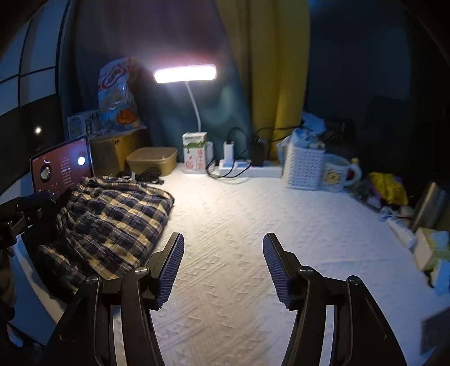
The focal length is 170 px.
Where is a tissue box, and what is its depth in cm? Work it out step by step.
Position in the image: (194, 141)
Opposite edges: (194, 132), (194, 173)
Size in pixels = 173 − 132 = 41 px
Actual size ≈ 12.1 cm
Depth = focal length × actual size / size in pixels = 170 × 12.1 / 41 = 50.2 cm
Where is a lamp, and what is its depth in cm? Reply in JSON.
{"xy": [193, 73], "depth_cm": 33.0}
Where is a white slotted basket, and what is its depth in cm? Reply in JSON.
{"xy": [303, 164], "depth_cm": 39.5}
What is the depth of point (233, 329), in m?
0.164
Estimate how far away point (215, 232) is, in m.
0.314
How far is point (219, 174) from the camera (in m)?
0.494
